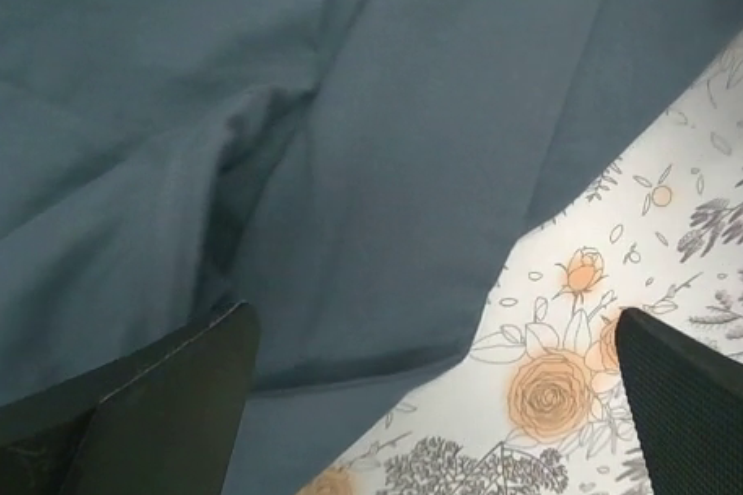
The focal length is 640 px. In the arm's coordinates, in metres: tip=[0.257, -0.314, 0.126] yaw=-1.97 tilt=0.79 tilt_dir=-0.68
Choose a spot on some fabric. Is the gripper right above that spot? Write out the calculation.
Fabric: at (282, 80)
Going straight down, the gripper lands at: (363, 260)
Gap right in the picture: about -0.028 m
Gap up in the picture: about 0.067 m
Picture right, in the arm's axes = (cos(yaw), sin(yaw)) = (cos(-1.97), sin(-1.97)) = (-0.389, -0.921)
Picture up, in the arm's axes = (-sin(yaw), cos(yaw)) = (0.921, -0.389)
Move = gap right * picture right + gap up * picture up = -0.028 * (-0.389, -0.921) + 0.067 * (0.921, -0.389) = (0.073, 0.000) m
Goal = tip + move = (0.257, -0.314) + (0.073, 0.000) = (0.330, -0.314) m
Distance to move = sqrt(0.073^2 + 0.000^2) = 0.073 m
Lined up (within 0.02 m)? 0.073 >= 0.02, so no
